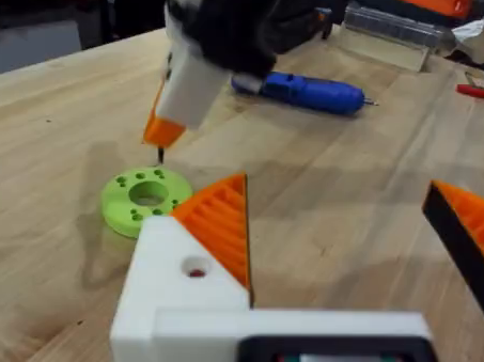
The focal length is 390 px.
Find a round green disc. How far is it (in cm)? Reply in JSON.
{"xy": [144, 192], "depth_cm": 40.6}
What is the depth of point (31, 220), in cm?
36.6
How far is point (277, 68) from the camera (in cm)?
73.4
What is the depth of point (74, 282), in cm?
32.0
